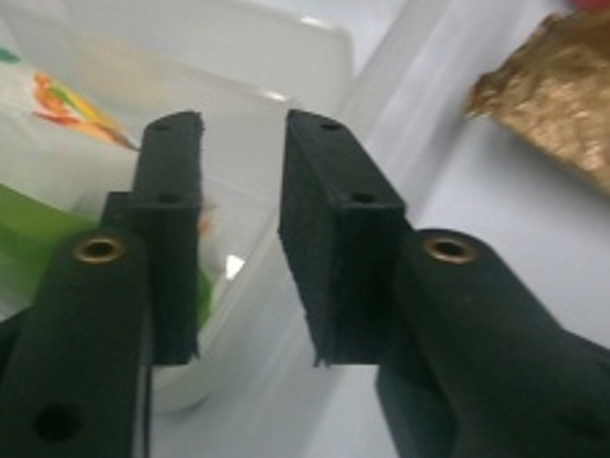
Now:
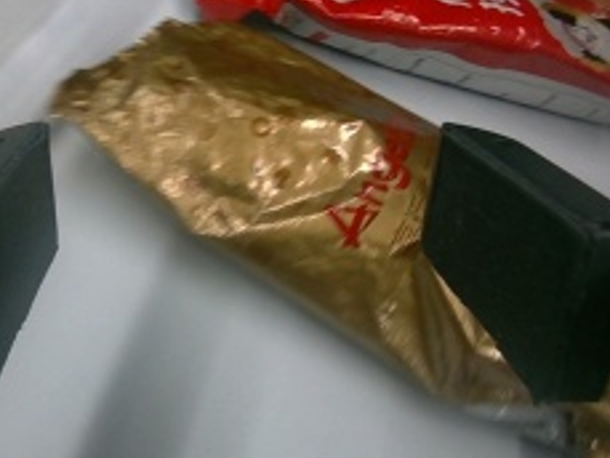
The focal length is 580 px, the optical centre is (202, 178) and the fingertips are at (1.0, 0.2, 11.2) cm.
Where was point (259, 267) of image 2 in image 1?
out of view
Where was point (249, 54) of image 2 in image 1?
out of view
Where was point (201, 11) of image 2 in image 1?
[574, 0]
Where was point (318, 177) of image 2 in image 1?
out of view
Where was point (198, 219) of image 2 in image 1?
out of view
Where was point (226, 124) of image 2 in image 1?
out of view
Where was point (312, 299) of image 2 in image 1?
out of view
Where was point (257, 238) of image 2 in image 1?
out of view
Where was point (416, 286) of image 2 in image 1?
out of view
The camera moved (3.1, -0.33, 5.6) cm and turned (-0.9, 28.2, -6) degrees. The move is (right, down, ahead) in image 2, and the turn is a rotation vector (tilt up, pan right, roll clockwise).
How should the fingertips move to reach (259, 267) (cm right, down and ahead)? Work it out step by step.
Same point in image 1: out of view, so can't triangulate
Estimated depth ≈ 15.8 cm
Right of the camera = (x - centre x) × depth / focal length = (259 - 202) × 15.8 / 580 = 1.6 cm
Down from the camera = (y - centre y) × depth / focal length = (267 - 178) × 15.8 / 580 = 2.4 cm
From the fingertips = (right, down, depth) - fingertips = (1.6, 2.4, 15.8) - (1.0, 0.2, 11.2) = (0.6, 2.2, 4.6) cm
Between the fingers? no
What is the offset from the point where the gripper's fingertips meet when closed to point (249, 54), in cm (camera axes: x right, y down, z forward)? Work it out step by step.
Same point in image 1: out of view, so can't triangulate
Estimated depth ≈ 18.9 cm
Right of the camera = (x - centre x) × depth / focal length = (249 - 202) × 18.9 / 580 = 1.5 cm
Down from the camera = (y - centre y) × depth / focal length = (54 - 178) × 18.9 / 580 = -4.0 cm
From the fingertips = (right, down, depth) - fingertips = (1.5, -4.0, 18.9) - (1.0, 0.2, 11.2) = (0.5, -4.2, 7.7) cm
Between the fingers? no
